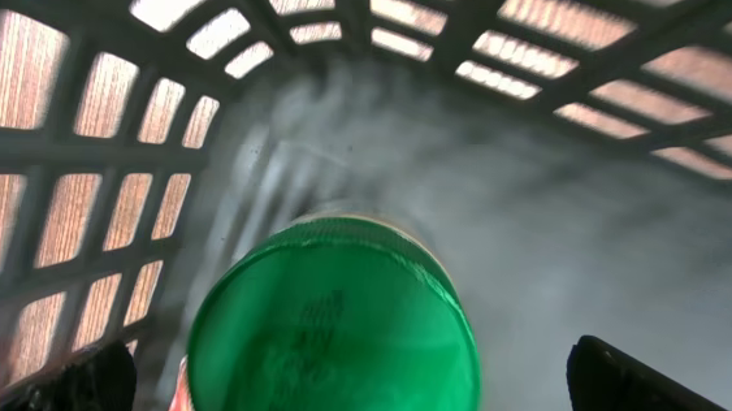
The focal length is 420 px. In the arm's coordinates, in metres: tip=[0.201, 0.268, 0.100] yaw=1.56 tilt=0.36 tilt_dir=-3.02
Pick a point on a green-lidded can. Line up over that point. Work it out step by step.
Green-lidded can: at (332, 336)
Where the gripper would land: (349, 362)
Error right in the picture ≈ -0.003 m
Error up in the picture ≈ 0.007 m
Picture right, in the arm's axes = (cos(yaw), sin(yaw)) = (cos(1.56), sin(1.56)) = (0.011, 1.000)
Picture up, in the arm's axes = (-sin(yaw), cos(yaw)) = (-1.000, 0.011)
Move = error right × picture right + error up × picture up = -0.003 × (0.011, 1.000) + 0.007 × (-1.000, 0.011) = (-0.007, -0.003) m
Target = tip + move = (0.201, 0.268) + (-0.007, -0.003) = (0.194, 0.265) m
Distance to move = √((-0.007)² + (-0.003)²) = 0.008 m
Lined up to begin with (within 0.02 m)? 0.008 < 0.02, so yes
